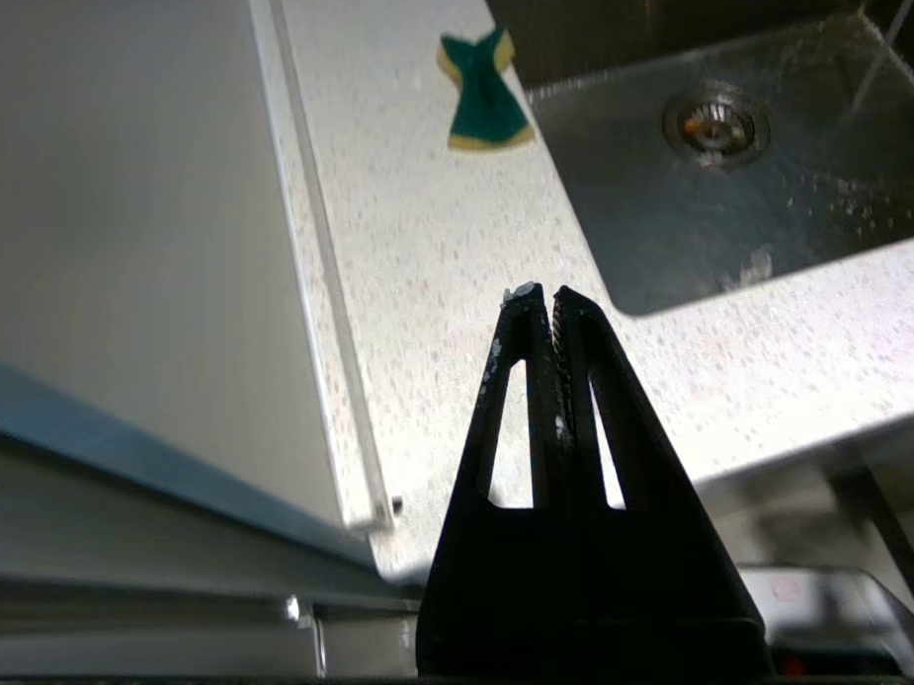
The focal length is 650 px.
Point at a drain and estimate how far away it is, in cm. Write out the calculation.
Position in the image: (715, 125)
Endpoints: (663, 123), (768, 123)
Span in the image = 768 - 663 = 105 px
Actual span ~ 11.5 cm
Depth = focal length * actual span / span in the image = 650 * 11.5 / 105 = 71.2 cm
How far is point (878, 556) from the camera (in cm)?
110.0
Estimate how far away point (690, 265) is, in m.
0.630
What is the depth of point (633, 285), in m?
0.625
